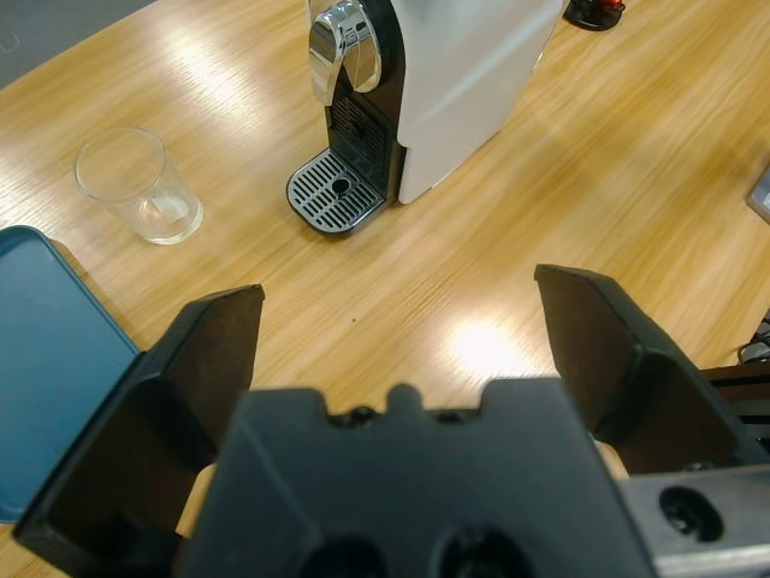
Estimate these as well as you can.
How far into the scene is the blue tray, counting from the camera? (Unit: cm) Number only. 32.0
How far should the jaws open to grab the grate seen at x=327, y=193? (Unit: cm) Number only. 8.2
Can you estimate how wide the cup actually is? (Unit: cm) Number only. 7.4
